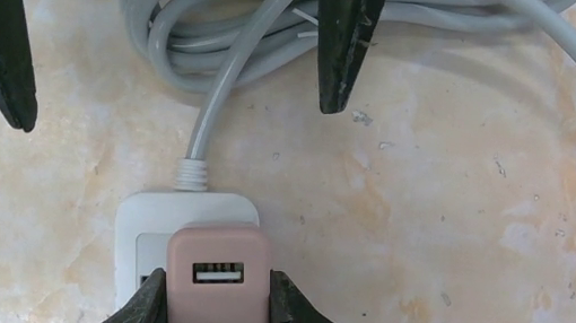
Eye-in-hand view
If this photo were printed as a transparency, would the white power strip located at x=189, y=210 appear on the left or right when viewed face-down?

right

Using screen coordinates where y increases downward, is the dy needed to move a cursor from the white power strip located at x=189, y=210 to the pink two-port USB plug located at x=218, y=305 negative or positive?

positive

